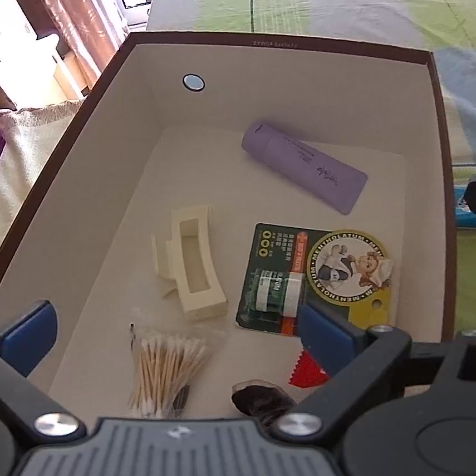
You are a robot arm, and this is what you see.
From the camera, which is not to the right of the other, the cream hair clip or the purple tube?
The cream hair clip
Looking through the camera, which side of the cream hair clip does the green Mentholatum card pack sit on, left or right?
Right
